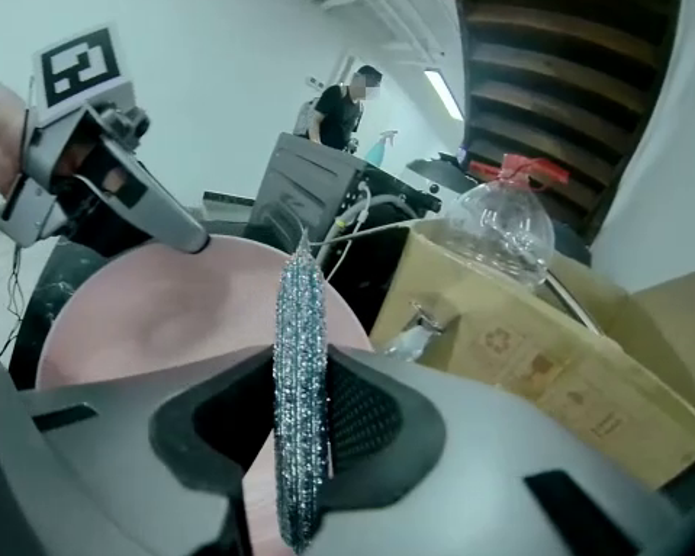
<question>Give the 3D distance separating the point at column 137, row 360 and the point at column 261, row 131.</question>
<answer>227.9 centimeters</answer>
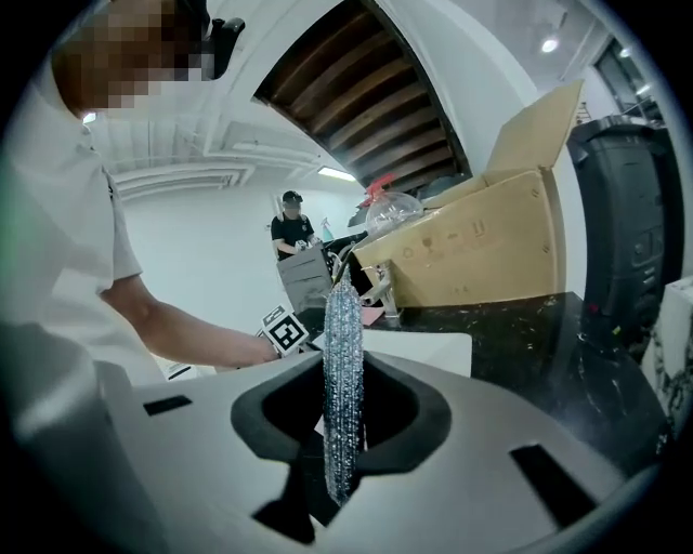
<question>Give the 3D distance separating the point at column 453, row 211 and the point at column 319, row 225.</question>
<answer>306.0 centimeters</answer>
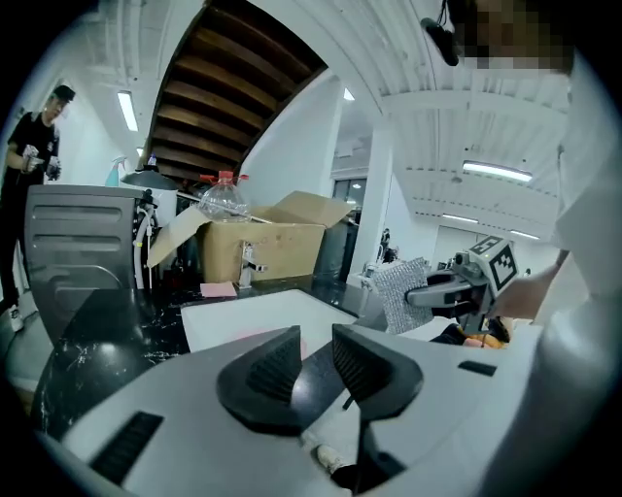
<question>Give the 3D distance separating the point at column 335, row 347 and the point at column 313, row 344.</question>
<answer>23.9 centimeters</answer>
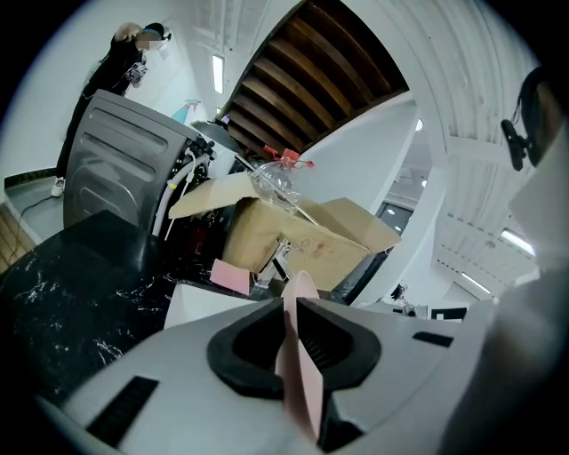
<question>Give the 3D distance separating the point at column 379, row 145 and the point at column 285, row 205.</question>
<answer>115.6 centimeters</answer>
